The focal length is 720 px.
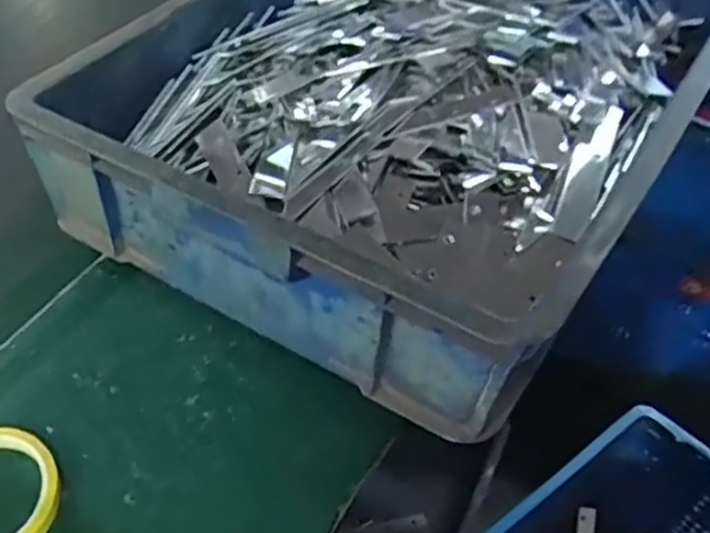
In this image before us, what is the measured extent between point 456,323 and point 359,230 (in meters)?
0.16

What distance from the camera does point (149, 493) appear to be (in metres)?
0.45

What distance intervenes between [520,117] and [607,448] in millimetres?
654

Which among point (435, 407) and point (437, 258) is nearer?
point (435, 407)

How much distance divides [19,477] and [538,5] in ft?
2.34

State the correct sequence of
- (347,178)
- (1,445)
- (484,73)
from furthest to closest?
(484,73), (347,178), (1,445)

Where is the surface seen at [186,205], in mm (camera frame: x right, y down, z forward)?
(-109, -39, 460)

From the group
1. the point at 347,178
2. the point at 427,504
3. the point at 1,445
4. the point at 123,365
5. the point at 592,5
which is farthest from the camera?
the point at 427,504

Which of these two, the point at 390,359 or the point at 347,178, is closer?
the point at 390,359

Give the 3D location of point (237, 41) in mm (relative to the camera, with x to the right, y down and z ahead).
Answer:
(-110, -203, 675)

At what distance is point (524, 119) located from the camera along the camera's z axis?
2.080 ft

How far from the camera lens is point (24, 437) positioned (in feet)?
1.45

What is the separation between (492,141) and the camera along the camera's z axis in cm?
65.7

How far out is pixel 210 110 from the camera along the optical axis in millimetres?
637

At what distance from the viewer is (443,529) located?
1.25m

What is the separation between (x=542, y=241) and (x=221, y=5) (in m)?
0.38

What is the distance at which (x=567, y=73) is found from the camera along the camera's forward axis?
0.74 m

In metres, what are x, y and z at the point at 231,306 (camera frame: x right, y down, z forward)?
(-0.094, 0.031, 0.534)

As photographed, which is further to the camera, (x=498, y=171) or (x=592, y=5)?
(x=592, y=5)

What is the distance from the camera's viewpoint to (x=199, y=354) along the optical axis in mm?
527

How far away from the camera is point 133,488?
0.45 meters

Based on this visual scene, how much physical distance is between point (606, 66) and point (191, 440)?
52.2 cm

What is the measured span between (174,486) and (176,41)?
391 millimetres
